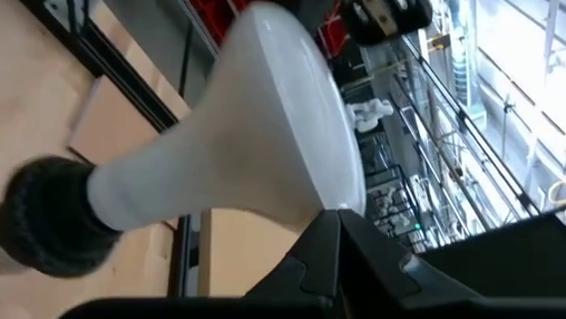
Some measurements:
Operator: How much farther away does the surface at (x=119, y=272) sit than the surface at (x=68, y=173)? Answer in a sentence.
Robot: The surface at (x=119, y=272) sits 30 centimeters further back.
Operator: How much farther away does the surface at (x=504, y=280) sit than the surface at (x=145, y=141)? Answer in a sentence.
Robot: The surface at (x=504, y=280) sits 51 centimeters further back.
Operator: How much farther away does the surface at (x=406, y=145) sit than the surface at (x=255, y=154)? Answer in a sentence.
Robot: The surface at (x=406, y=145) sits 480 centimeters further back.
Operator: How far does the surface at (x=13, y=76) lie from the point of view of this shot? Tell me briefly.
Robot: Approximately 41 centimeters.
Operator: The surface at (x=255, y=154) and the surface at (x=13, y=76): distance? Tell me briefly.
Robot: roughly 42 centimeters
